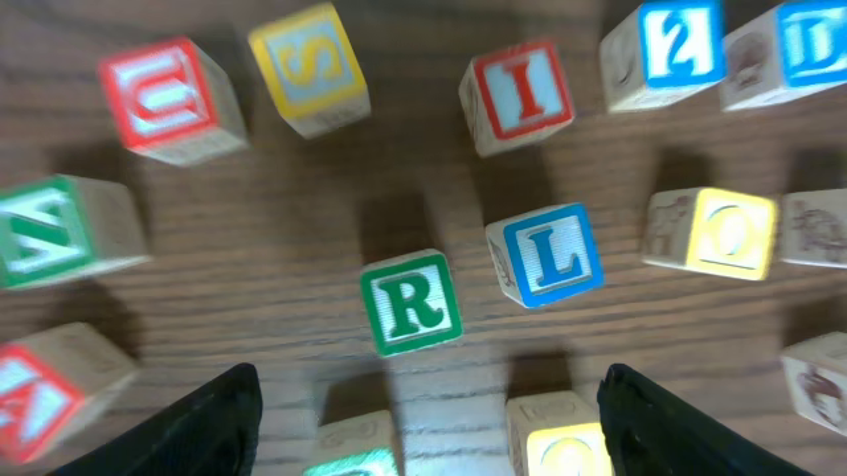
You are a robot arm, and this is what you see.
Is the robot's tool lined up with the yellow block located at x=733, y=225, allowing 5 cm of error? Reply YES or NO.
NO

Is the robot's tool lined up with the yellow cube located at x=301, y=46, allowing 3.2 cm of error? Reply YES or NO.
NO

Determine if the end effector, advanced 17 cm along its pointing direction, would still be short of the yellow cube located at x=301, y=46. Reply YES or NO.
NO

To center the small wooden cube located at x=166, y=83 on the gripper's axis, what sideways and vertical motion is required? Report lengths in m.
Left by 0.082 m, up by 0.057 m

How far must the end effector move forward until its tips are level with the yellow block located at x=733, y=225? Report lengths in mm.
68 mm

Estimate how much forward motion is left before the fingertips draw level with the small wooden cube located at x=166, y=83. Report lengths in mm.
72 mm

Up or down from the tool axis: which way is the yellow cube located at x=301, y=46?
Up

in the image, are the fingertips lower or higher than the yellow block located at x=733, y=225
Lower

